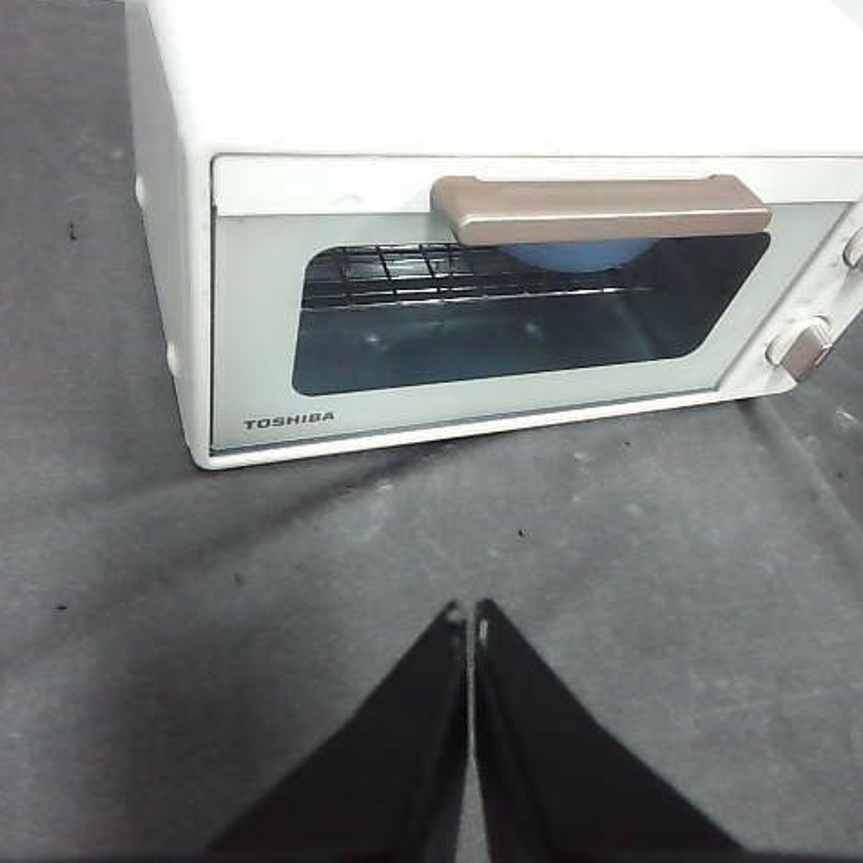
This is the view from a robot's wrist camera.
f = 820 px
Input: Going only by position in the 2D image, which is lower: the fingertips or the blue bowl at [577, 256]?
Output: the fingertips
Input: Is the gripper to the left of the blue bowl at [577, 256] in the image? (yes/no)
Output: yes
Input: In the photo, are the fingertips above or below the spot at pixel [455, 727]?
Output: above
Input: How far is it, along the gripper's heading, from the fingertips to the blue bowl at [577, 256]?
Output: 28.0 centimeters
